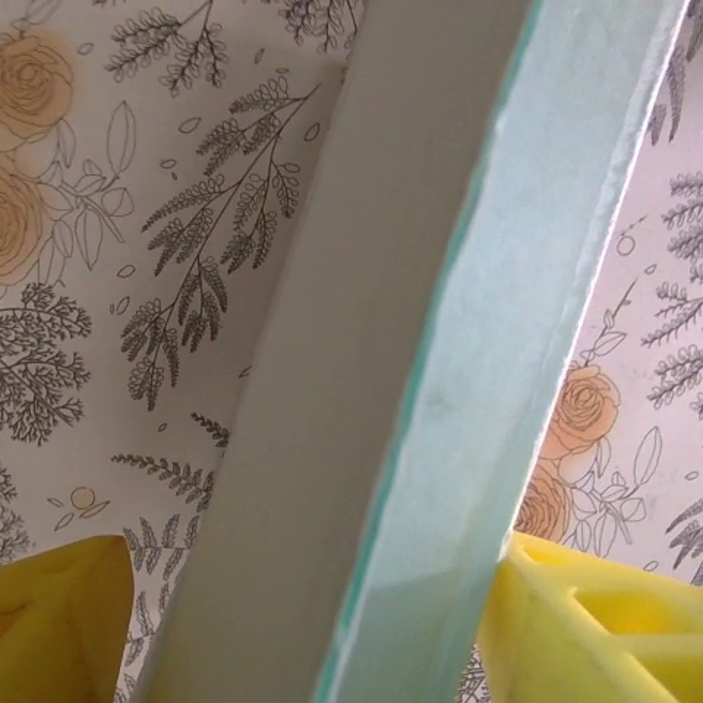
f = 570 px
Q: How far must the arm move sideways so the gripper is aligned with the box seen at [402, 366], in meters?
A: right: 0.013 m
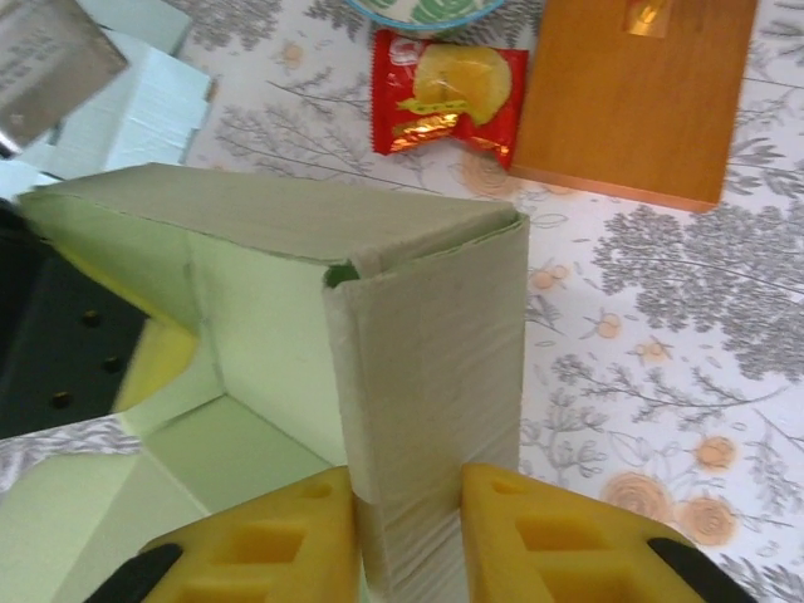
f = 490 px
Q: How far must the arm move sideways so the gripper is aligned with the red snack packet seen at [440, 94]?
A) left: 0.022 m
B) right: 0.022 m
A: B
